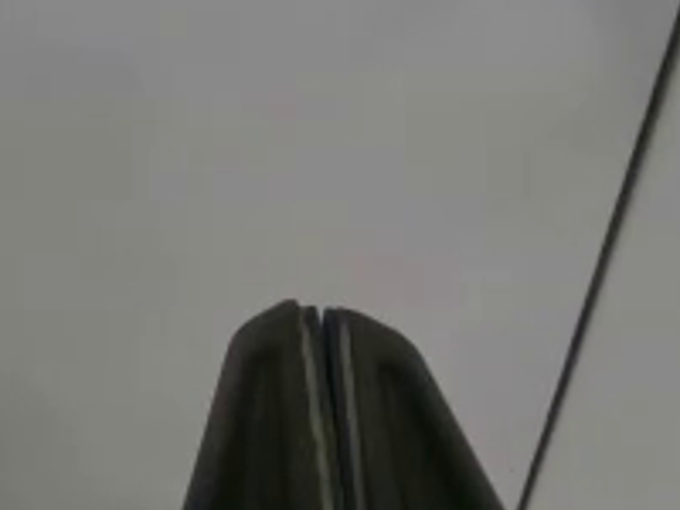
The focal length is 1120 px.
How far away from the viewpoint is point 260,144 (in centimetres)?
38.8

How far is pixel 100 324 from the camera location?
18.49 inches

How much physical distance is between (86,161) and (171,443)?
0.184 meters

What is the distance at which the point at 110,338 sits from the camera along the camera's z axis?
0.475 meters

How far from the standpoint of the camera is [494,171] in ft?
1.276

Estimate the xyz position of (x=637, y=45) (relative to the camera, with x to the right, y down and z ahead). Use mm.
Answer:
(87, -61, 348)

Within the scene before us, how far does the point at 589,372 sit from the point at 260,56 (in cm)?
20.1

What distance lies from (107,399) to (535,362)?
0.197 meters

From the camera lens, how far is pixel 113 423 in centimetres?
52.6

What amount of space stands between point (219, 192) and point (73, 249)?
7.2 centimetres

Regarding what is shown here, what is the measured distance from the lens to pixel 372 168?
0.392 meters

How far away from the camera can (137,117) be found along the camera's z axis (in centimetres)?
38.3

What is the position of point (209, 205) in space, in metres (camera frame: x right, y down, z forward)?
(-0.049, -0.018, 0.411)

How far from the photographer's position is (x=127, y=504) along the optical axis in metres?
0.586

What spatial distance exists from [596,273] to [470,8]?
12.8cm

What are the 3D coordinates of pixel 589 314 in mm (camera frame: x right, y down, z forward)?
(95, 24, 440)

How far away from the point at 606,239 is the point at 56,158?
201 mm

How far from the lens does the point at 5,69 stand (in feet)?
1.215
